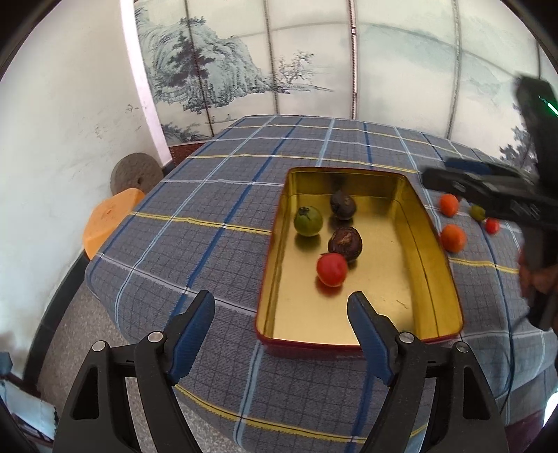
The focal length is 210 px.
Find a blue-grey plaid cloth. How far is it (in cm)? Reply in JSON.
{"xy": [198, 231], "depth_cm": 29.0}
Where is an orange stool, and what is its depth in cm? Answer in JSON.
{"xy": [107, 216], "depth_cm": 64.3}
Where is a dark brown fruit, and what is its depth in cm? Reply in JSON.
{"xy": [345, 241], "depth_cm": 22.4}
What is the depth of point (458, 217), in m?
0.261
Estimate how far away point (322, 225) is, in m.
0.247
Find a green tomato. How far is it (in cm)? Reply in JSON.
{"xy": [309, 221], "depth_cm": 23.9}
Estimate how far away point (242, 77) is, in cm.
99.6
